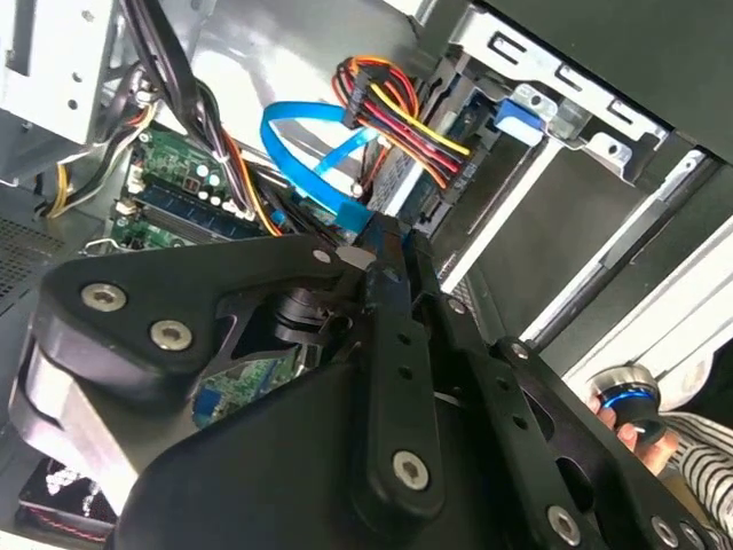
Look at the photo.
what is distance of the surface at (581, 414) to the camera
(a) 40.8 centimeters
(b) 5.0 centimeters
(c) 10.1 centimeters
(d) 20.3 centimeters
(c) 10.1 centimeters
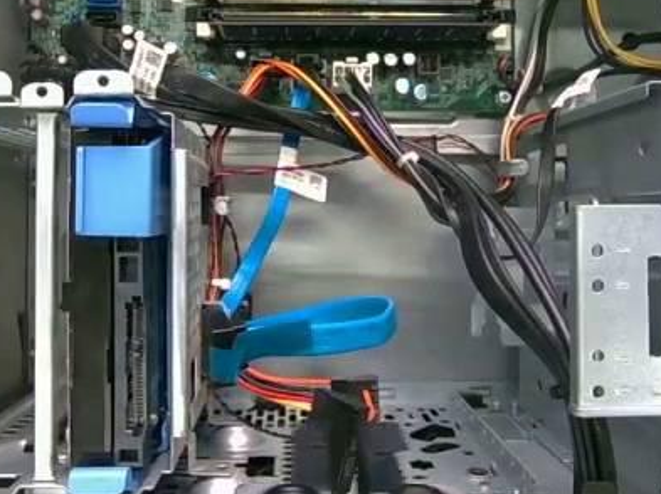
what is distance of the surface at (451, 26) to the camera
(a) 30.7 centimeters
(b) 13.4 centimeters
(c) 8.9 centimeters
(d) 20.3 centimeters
(a) 30.7 centimeters
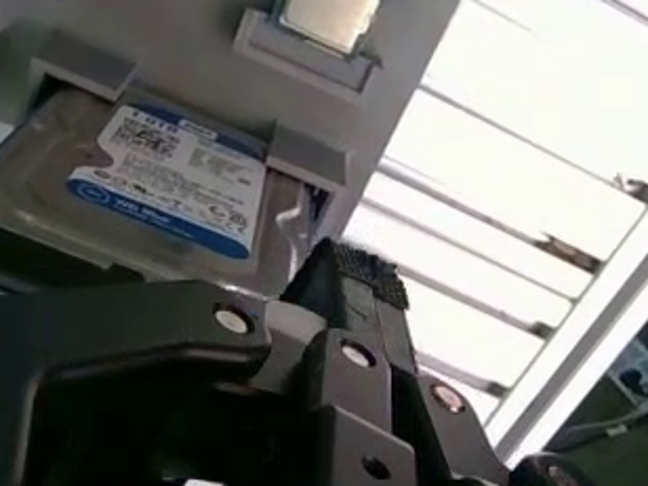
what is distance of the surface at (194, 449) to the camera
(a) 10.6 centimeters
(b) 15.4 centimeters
(a) 10.6 centimeters
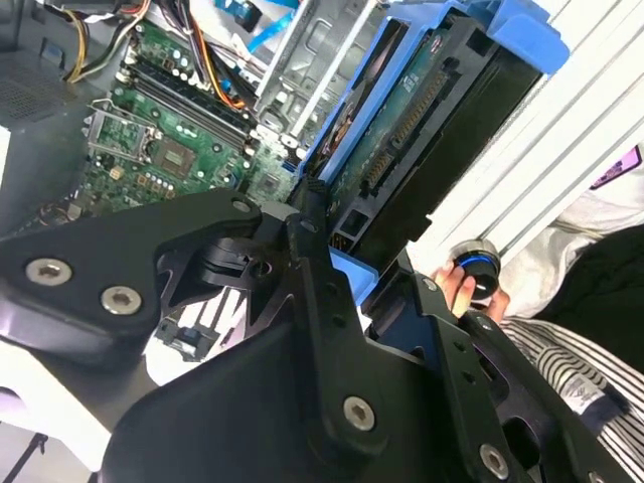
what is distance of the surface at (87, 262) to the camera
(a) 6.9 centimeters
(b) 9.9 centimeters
(a) 6.9 centimeters
